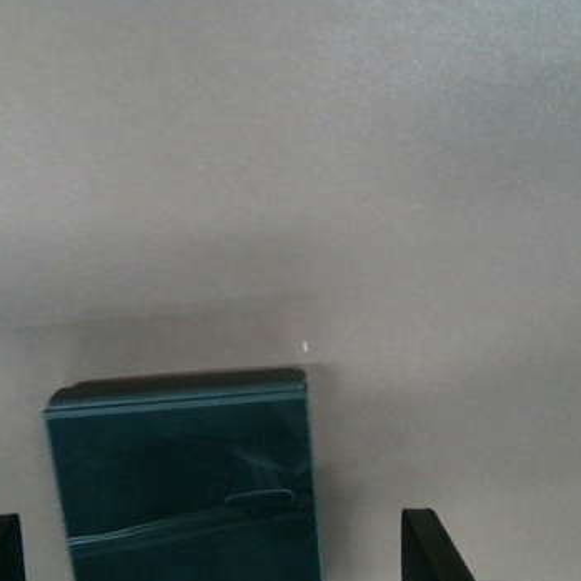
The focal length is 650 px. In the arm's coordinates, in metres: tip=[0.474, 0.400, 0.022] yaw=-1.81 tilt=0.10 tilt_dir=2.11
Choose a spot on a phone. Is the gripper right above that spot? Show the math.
Phone: pixel (192, 513)
Where the gripper would land: (218, 499)
Offset right in the picture ≈ -0.007 m
Offset up in the picture ≈ -0.005 m
Picture right, in the arm's axes = (cos(yaw), sin(yaw)) = (cos(-1.81), sin(-1.81)) = (-0.237, -0.972)
Picture up, in the arm's axes = (-sin(yaw), cos(yaw)) = (0.972, -0.237)
Move = offset right × picture right + offset up × picture up = -0.007 × (-0.237, -0.972) + (-0.005) × (0.972, -0.237) = (-0.003, 0.008) m
Target = tip + move = (0.474, 0.400) + (-0.003, 0.008) = (0.471, 0.408) m
Distance to move = √((-0.003)² + 0.008²) = 0.009 m
Lined up (within 0.02 m)? 0.009 < 0.02, so yes
